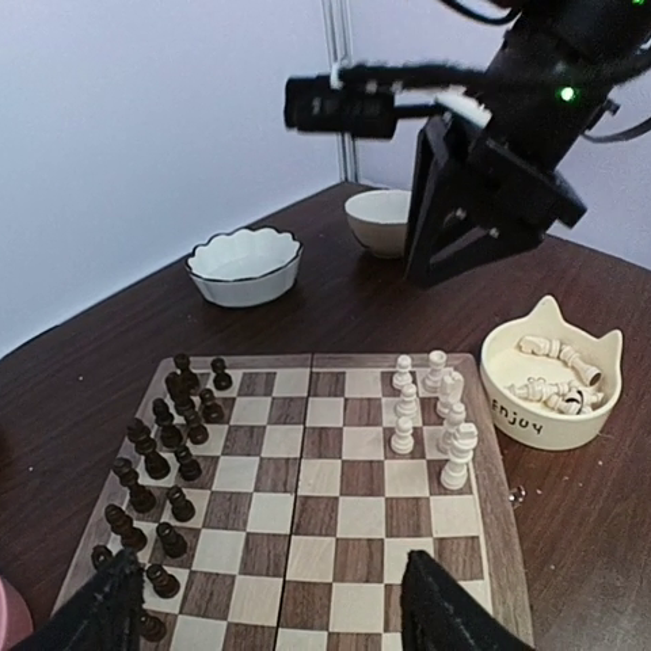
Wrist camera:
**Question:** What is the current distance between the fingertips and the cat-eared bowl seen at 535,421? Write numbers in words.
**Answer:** twenty-eight centimetres

